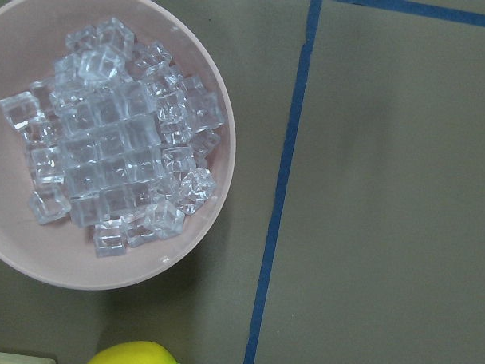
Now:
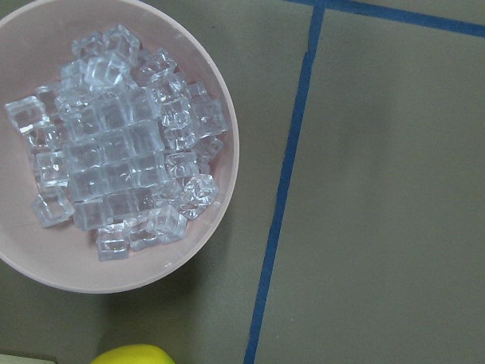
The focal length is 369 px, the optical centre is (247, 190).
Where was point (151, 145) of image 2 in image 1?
[147, 140]
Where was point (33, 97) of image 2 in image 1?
[28, 93]
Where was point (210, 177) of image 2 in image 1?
[207, 172]
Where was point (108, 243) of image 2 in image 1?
[106, 240]
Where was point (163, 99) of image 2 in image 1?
[158, 93]
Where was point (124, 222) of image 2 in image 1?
[122, 218]
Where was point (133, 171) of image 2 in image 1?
[129, 166]
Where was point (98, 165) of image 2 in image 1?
[94, 161]
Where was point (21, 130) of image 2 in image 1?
[15, 126]
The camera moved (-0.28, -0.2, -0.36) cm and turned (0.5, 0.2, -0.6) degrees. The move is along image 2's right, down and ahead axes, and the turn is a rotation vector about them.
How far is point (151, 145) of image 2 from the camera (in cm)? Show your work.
In image 1: (147, 140)
Lens distortion: small
Corrected for the turn = (147, 140) rotated by (-0.5, -0.2, 0.6) degrees = (146, 142)
Parallax in x = 146 - 151 = -5 px, too small to triangulate
Depth by eye ~ 28.6 cm
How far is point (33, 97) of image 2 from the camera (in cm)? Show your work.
In image 1: (28, 93)
Lens distortion: small
Corrected for the turn = (28, 93) rotated by (-0.5, -0.2, 0.6) degrees = (28, 94)
Parallax in x = 28 - 33 = -5 px, too small to triangulate
Depth by eye ~ 29.7 cm
